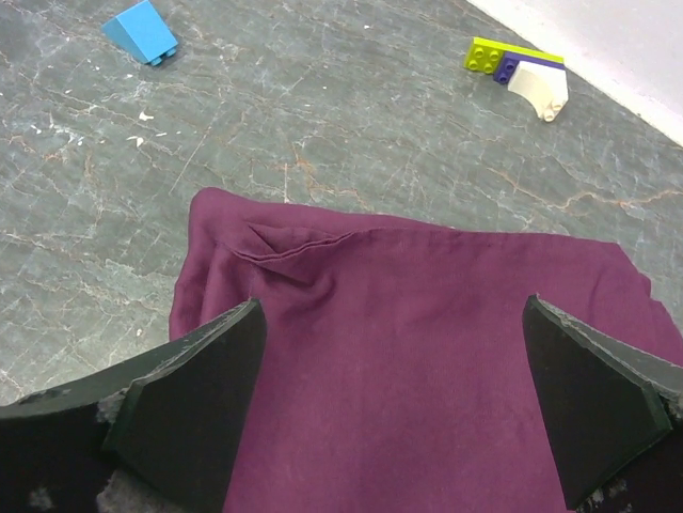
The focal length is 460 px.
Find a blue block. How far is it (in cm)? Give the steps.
Position in the image: (138, 31)
Endpoints: (124, 48), (163, 22)
Size in pixels = sqrt((163 - 124)**2 + (48 - 22)**2) = 47 px
Physical size ~ 4.0 cm
Distance from the camera = focal length * physical size / size in pixels = 460 * 4.0 / 47 = 39.1 cm
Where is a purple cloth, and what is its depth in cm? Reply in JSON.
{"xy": [395, 426], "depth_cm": 26.5}
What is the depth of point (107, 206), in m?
0.341
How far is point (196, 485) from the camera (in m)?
0.099
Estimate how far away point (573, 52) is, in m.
0.513
